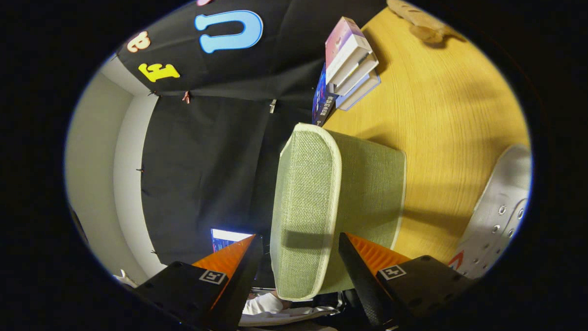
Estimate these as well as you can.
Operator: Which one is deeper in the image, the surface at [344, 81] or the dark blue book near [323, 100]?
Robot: The dark blue book near [323, 100] is the farther one.
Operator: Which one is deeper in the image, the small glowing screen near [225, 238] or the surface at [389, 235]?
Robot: The small glowing screen near [225, 238] is the farther one.
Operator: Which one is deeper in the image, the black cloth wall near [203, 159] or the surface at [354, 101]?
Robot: The black cloth wall near [203, 159] is the farther one.
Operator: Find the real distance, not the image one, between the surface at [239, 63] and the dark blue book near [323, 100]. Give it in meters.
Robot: Estimated: 0.637 meters.
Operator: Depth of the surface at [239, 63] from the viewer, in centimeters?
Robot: 68.7 centimeters.
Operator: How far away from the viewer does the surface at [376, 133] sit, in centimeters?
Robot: Its depth is about 29.3 centimeters.
